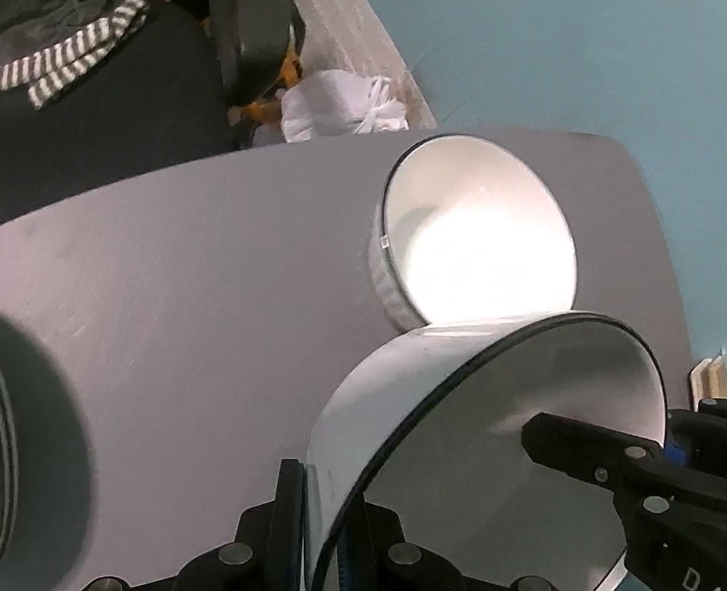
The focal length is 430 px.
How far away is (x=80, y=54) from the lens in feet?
1.244

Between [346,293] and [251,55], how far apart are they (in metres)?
0.232

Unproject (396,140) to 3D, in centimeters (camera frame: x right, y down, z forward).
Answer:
(2.1, -9.4, 24.2)

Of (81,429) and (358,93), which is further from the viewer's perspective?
(358,93)

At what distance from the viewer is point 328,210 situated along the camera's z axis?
0.218 meters

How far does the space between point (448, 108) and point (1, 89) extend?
2.012 feet

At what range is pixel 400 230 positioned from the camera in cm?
21.6

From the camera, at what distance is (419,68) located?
58.1cm

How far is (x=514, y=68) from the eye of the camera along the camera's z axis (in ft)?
1.390

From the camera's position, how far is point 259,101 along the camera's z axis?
0.659 metres

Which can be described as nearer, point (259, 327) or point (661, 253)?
point (259, 327)

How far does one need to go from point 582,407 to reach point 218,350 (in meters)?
0.153

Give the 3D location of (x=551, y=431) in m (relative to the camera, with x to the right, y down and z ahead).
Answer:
(0.060, 0.040, 0.119)

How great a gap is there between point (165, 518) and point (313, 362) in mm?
105

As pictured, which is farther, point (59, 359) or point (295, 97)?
point (295, 97)

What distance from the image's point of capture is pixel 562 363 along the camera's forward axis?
11.5cm

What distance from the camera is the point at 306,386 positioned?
195mm

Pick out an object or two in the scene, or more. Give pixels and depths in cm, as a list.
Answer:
- black office chair [63, 124]: 37.5 cm
- grey table [194, 282]: 18.8 cm
- larger white bowl [476, 248]: 23.0 cm
